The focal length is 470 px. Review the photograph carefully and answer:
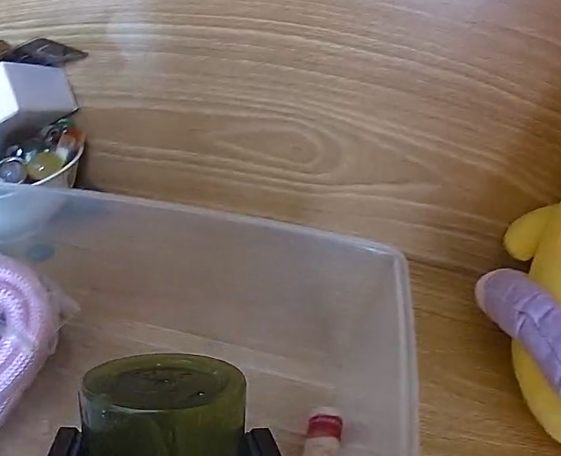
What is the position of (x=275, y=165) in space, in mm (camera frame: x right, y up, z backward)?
(-2, 40, -304)

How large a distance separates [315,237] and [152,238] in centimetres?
7.1

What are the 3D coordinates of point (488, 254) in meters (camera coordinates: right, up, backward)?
(0.148, -0.011, -0.309)

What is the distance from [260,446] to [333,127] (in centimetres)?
22.1

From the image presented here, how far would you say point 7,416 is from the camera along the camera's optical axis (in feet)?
0.553

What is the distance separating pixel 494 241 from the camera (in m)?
0.302

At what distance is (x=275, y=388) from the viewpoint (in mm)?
210

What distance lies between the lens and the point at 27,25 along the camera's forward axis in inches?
10.60

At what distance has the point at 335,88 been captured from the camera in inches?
10.73

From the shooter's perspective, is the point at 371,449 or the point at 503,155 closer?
the point at 371,449

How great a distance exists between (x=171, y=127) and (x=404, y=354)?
219 millimetres

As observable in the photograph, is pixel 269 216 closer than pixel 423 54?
No

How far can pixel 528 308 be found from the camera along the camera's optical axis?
18.1 centimetres

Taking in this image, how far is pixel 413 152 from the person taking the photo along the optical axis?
0.936 ft

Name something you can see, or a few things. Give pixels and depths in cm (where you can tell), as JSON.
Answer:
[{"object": "clear plastic bin", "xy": [396, 356]}, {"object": "small red-capped tube", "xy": [325, 439], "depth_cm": 17.3}]

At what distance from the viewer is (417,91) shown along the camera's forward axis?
0.870 feet

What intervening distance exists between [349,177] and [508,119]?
113 mm

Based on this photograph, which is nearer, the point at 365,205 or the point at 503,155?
the point at 503,155
